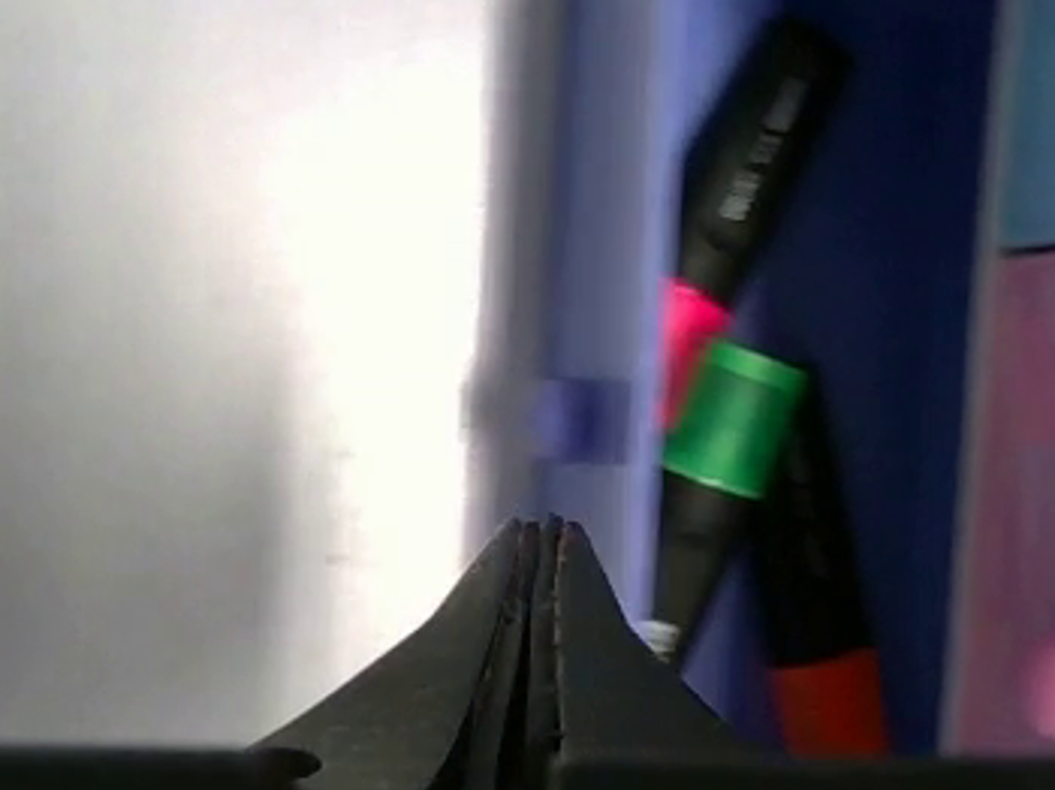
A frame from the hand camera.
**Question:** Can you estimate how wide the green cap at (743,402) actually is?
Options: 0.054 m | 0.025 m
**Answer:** 0.025 m

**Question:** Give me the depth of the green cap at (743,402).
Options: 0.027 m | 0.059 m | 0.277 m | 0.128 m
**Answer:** 0.277 m

